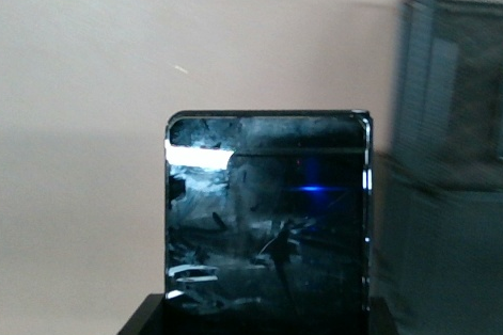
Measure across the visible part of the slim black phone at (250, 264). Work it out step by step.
Real span ≈ 7.3 cm
Opposite edges: (166, 264), (367, 264)
Span in the image = 367 - 166 = 201 px
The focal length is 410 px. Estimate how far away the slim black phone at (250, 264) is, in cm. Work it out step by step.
Depth = focal length × real span / span in the image = 410 × 7.3 / 201 = 14.9 cm
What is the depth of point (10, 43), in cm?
35.3
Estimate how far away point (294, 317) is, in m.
0.150
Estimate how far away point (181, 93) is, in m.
0.363
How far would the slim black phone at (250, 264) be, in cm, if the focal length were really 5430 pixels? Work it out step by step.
Depth = focal length × real span / span in the image = 5430 × 7.3 / 201 = 197.2 cm
